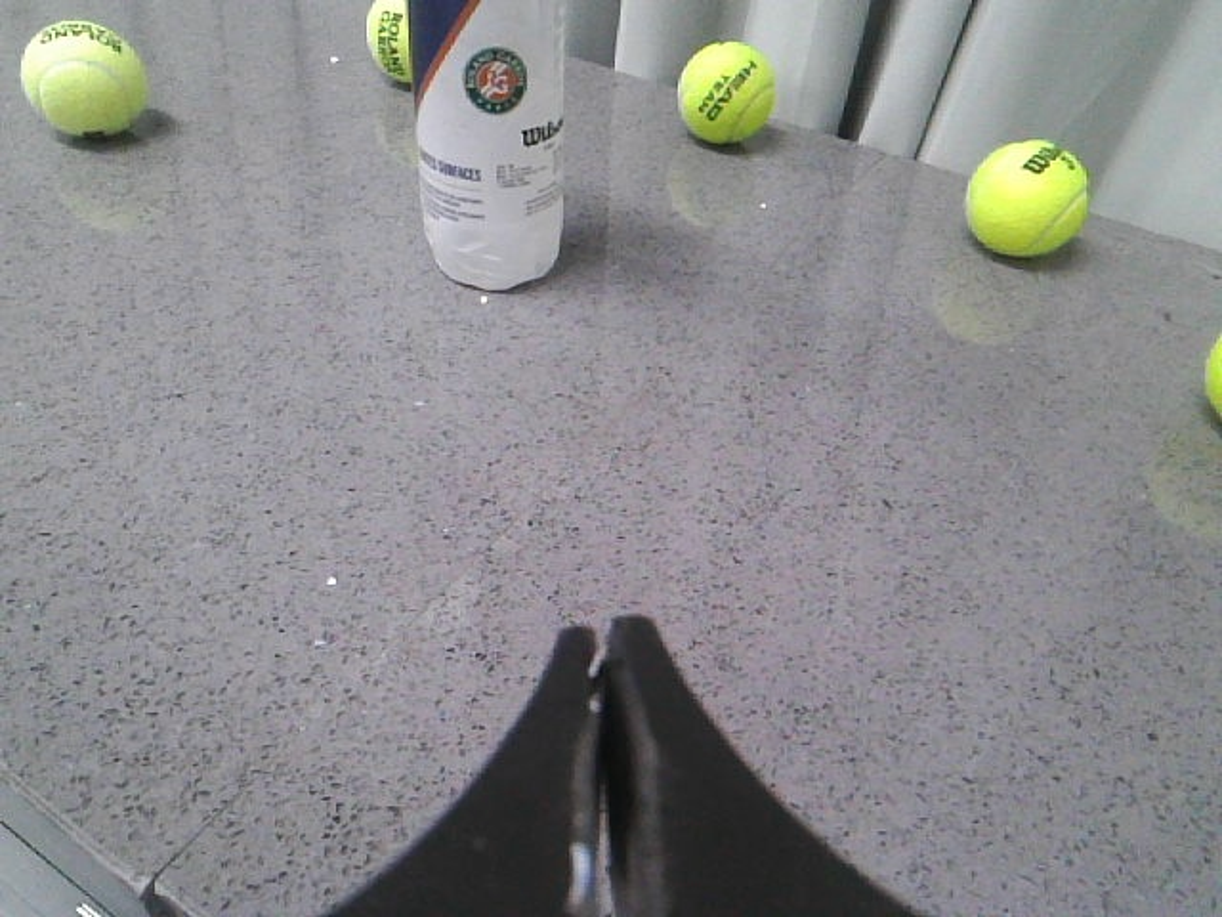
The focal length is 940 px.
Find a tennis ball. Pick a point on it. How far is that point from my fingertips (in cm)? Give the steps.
Where the fingertips would meet: at (629, 694), depth ≈ 11.7 cm
Tennis ball: at (1028, 191), depth ≈ 54.0 cm
Forward = object depth - fingertip depth = 54.0 - 11.7 = 42.3 cm
Right of the fingertips ≈ 23.8 cm
Down from the fingertips ≈ -17.1 cm
Total distance = sqrt(forward^2 + right^2 + down^2) = sqrt(42.3^2 + 23.8^2 + (-17.1)^2) = 51.5 cm
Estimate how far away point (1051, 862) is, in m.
0.288
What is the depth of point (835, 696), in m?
0.326
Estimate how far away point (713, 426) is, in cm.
43.1
